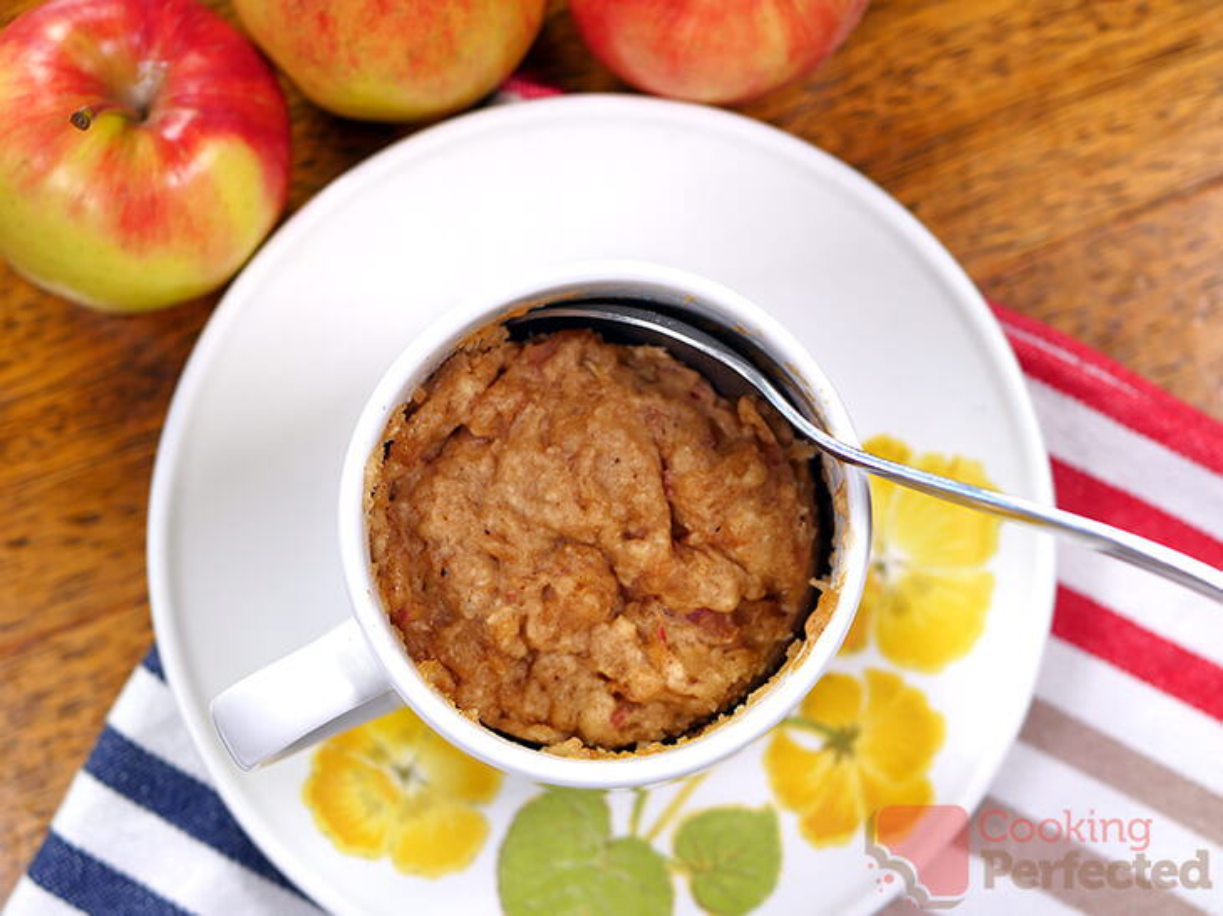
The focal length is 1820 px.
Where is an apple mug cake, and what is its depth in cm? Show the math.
Pixel: (590, 541)
Edges: (369, 464), (818, 625)
Size in pixels = √((818 - 369)² + (625 - 464)²) = 477 px
Real size ≈ 8.7 cm
Distance from the camera = focal length · real size / size in pixels = 1820 · 8.7 / 477 = 33.2 cm
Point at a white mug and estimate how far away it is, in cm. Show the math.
Pixel: (377, 648)
Edges: (232, 749), (830, 387)
Size in pixels = √((830 - 232)² + (749 - 387)²) = 699 px
Real size ≈ 12.1 cm
Distance from the camera = focal length · real size / size in pixels = 1820 · 12.1 / 699 = 31.5 cm
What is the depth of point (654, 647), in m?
0.331
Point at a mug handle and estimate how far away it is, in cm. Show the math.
Pixel: (304, 699)
Edges: (221, 737), (377, 663)
Size in pixels = √((377 - 221)² + (737 - 663)²) = 173 px
Real size ≈ 2.9 cm
Distance from the camera = focal length · real size / size in pixels = 1820 · 2.9 / 173 = 30.5 cm
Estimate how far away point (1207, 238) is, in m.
0.393
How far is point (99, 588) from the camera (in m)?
0.388
